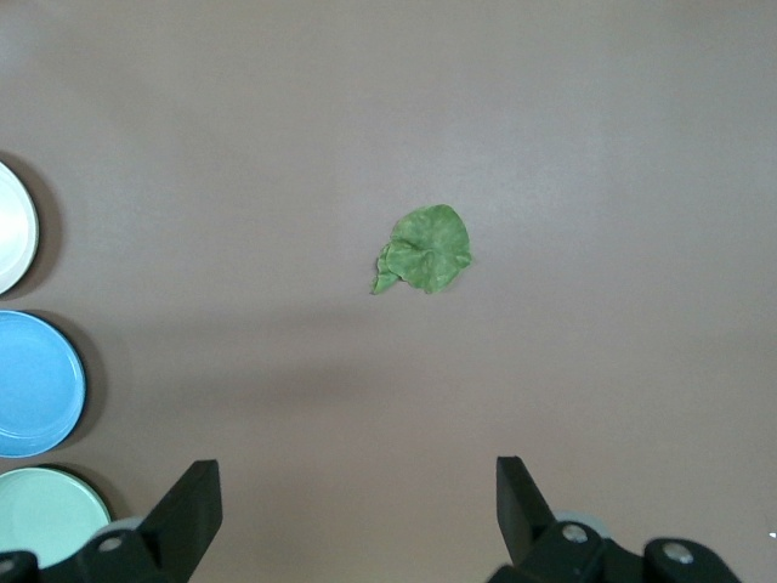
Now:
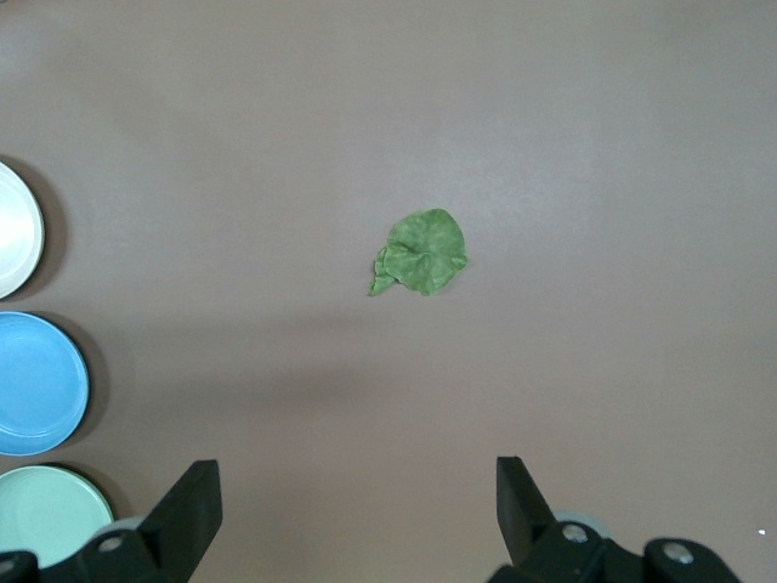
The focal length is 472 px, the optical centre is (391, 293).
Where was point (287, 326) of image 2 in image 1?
[287, 324]
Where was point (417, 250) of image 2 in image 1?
[420, 247]
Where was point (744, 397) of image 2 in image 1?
[755, 398]
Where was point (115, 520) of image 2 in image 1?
[113, 520]
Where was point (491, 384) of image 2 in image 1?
[496, 384]
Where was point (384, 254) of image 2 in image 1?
[387, 251]
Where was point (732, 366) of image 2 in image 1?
[743, 365]
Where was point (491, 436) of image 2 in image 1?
[495, 437]
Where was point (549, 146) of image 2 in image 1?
[556, 140]
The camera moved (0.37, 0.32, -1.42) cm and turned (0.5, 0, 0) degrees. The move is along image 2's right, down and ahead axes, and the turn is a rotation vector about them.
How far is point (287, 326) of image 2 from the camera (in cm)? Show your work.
Match in image 1: (287, 324)
Lens distortion: small
With the camera's turn undone = (287, 324) rotated by (-0.5, 0, 0) degrees = (287, 328)
Disparity in y = 328 - 326 = 2 px, too small to triangulate
Depth ≈ 63.3 cm
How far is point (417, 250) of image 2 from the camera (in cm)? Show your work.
Match in image 1: (420, 247)
Lens distortion: small
With the camera's turn undone = (420, 247) rotated by (-0.5, 0, 0) degrees = (420, 251)
Disparity in x = 420 - 417 = 3 px, too small to triangulate
Depth ≈ 61.5 cm
